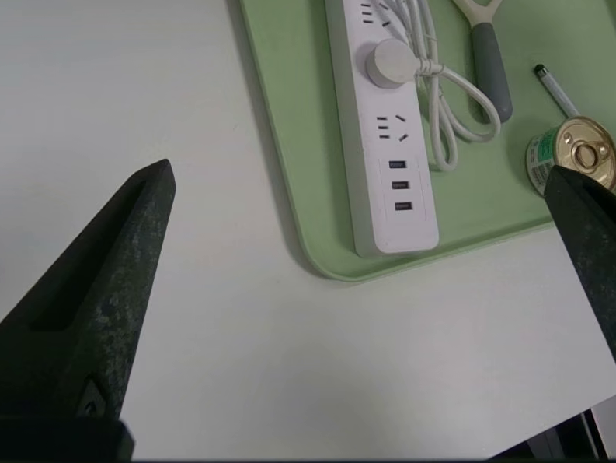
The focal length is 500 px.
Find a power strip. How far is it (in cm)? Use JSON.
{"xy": [394, 218], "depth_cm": 32.0}
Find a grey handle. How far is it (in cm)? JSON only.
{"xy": [491, 74], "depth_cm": 39.4}
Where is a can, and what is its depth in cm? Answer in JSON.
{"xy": [577, 148], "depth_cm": 38.6}
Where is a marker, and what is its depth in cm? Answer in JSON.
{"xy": [546, 78], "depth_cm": 43.1}
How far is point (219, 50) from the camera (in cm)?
34.0
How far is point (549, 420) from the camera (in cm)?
36.7
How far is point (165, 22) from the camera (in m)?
0.330
